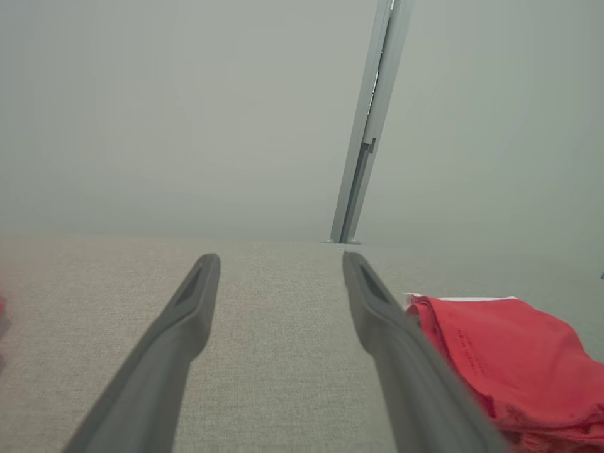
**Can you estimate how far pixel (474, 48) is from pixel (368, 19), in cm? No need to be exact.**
25

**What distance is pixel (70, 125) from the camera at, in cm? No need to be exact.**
58

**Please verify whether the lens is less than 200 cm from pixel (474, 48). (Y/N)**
Y

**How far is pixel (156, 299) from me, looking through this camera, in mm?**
298

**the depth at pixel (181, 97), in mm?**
607

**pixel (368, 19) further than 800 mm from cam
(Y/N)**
N

